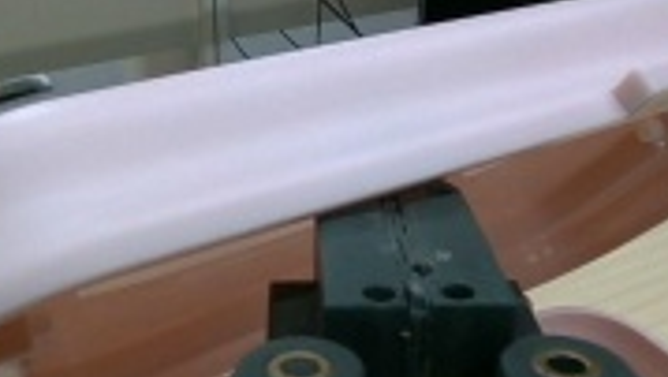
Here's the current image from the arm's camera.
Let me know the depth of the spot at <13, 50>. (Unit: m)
~1.492 m
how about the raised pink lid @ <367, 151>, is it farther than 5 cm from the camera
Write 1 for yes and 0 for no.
1
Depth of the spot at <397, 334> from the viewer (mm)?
~80 mm
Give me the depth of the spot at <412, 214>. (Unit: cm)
~9.9 cm
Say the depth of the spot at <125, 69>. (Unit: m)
~2.196 m
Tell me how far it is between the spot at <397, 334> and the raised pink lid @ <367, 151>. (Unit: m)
~0.026 m
